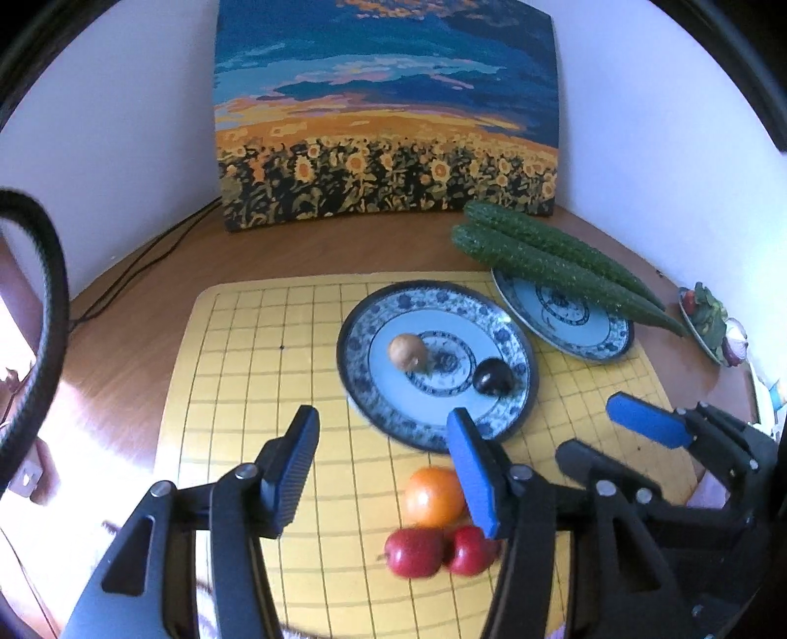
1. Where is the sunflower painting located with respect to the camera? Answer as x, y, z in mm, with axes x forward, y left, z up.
(292, -5, 262)
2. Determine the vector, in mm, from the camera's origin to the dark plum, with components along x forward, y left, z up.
(187, -74, -27)
